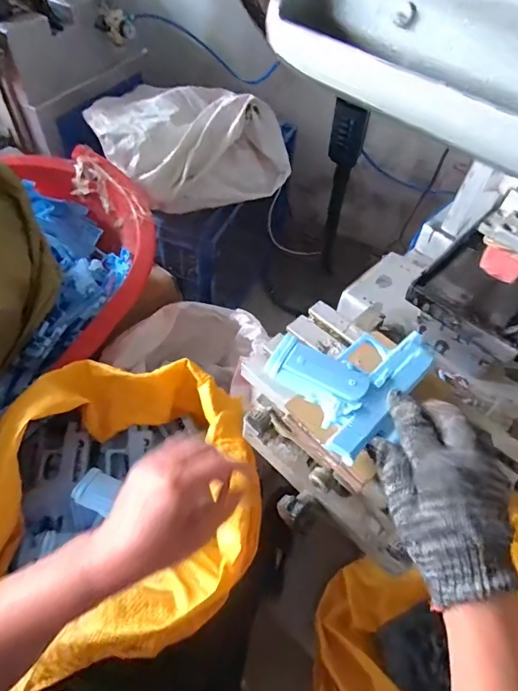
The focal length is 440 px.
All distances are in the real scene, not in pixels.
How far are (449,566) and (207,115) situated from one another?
3.378 feet

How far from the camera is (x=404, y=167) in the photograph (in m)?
1.572

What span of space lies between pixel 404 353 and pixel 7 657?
0.370m

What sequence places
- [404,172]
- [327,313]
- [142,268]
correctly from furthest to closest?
[404,172]
[142,268]
[327,313]

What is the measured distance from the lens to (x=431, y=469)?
0.966 feet

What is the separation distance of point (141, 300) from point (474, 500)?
0.831 meters

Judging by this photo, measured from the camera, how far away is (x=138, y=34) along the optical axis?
1.341 metres

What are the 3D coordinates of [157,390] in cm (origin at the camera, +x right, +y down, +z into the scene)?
(-13.6, 6.0, 59.2)

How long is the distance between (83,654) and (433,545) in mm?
320

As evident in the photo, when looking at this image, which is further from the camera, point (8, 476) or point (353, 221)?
point (353, 221)

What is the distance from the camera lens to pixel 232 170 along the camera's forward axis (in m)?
1.111

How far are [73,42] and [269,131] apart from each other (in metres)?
0.658

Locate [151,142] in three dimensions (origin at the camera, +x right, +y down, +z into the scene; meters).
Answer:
(-0.247, -0.468, 1.016)

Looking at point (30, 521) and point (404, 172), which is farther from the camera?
point (404, 172)

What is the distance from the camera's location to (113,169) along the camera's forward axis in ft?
3.164

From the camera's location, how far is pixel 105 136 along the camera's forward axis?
3.311ft

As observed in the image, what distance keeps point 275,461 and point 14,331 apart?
1.646 ft

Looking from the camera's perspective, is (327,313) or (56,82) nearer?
(327,313)

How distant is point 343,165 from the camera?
50.64 inches

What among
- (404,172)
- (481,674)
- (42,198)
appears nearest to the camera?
(481,674)

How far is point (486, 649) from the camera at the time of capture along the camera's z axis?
10.11 inches

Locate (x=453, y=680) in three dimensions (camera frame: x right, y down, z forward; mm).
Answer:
(119, 205, 270)

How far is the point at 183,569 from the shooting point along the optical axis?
0.439m
